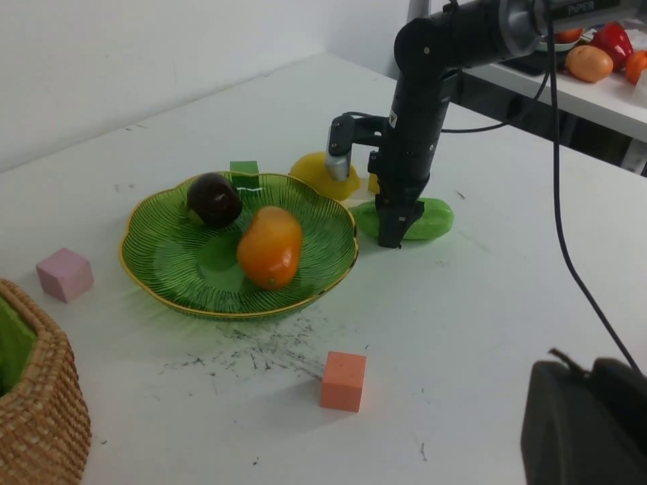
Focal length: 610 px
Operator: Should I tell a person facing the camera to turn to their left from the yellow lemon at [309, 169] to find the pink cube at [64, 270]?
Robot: no
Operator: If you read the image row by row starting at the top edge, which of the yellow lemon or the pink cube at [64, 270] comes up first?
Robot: the yellow lemon
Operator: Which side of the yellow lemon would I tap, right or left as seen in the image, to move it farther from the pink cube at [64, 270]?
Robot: left
